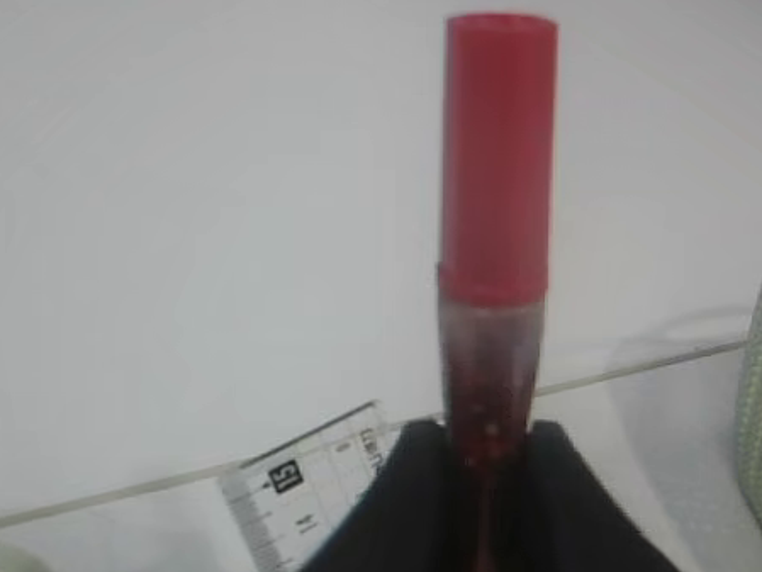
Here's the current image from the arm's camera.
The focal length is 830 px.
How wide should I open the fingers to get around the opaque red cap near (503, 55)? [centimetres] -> Looks like 1.2 centimetres.
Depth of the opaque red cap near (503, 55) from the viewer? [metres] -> It's roughly 0.089 metres from the lens.
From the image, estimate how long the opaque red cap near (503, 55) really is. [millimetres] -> Looks like 33 millimetres.
